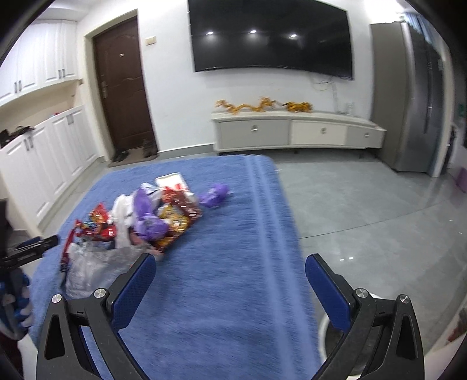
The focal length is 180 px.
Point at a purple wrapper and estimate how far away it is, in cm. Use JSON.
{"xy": [216, 194], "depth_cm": 33.9}
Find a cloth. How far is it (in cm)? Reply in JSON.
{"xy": [233, 248], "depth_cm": 26.6}
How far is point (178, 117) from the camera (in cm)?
150.3
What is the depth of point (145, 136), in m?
2.142
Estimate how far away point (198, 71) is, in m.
1.187
